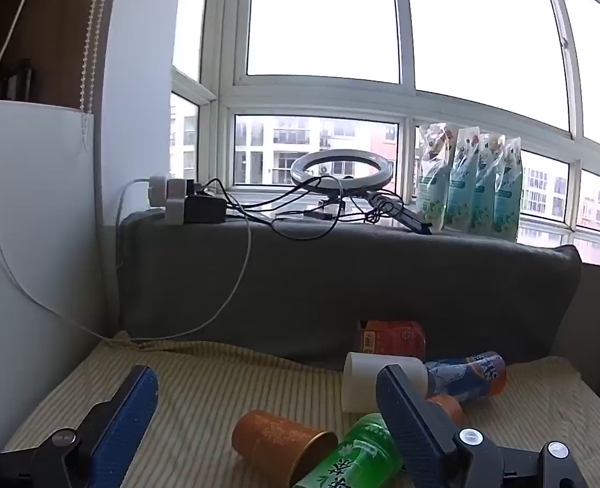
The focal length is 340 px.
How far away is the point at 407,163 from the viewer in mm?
1189

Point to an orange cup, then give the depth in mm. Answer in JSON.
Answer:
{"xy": [282, 443], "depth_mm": 240}

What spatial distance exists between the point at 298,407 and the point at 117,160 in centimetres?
50.7

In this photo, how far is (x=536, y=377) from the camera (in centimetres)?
40.6

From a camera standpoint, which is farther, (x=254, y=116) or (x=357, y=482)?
(x=254, y=116)

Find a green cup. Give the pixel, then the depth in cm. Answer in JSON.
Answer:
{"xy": [347, 473], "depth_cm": 20.7}

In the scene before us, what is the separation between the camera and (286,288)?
47.8 cm

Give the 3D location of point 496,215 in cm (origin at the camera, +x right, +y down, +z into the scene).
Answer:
(43.5, -7.2, 65.0)

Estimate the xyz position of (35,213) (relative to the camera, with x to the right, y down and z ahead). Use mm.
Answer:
(-348, -51, 343)

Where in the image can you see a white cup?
(369, 381)

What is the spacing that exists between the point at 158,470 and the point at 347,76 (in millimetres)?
1280

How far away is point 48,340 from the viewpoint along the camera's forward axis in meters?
0.362

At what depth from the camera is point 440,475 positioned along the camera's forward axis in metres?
0.060

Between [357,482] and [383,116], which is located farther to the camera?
[383,116]

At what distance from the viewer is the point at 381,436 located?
24.8cm

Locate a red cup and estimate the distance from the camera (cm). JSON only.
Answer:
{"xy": [394, 338], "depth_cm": 42.7}

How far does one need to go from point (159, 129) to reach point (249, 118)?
58.6 centimetres

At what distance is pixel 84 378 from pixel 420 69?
4.627 ft

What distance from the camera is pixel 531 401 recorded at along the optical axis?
35.7 centimetres

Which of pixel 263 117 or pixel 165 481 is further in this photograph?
pixel 263 117

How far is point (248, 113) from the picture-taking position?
1188 mm
